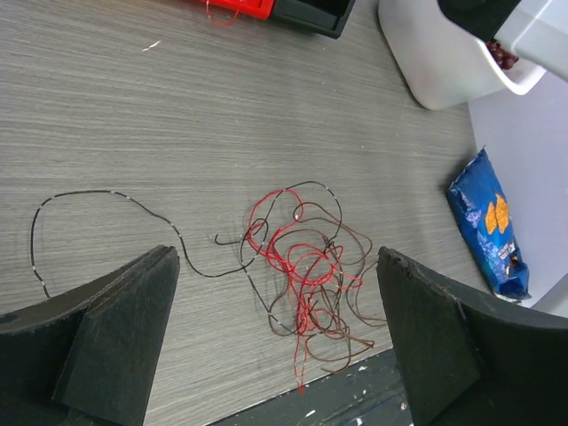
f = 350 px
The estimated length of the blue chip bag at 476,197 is 26.7 centimeters.
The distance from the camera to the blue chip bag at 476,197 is 62.2 centimeters.
